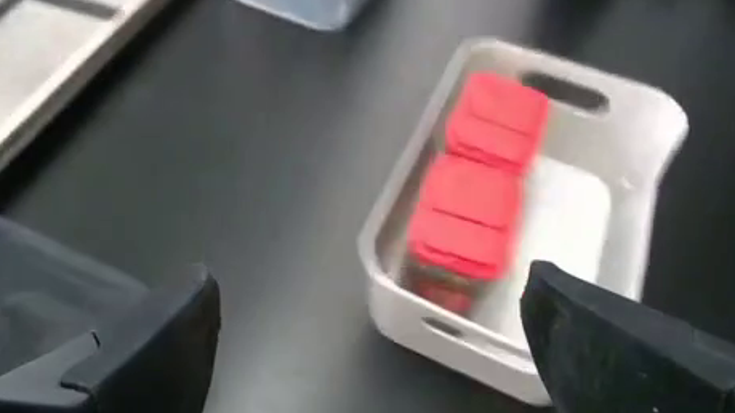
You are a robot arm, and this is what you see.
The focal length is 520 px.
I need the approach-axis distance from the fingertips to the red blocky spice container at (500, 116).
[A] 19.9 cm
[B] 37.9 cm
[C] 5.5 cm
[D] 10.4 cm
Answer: A
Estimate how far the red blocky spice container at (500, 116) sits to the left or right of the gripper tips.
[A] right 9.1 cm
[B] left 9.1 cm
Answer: A
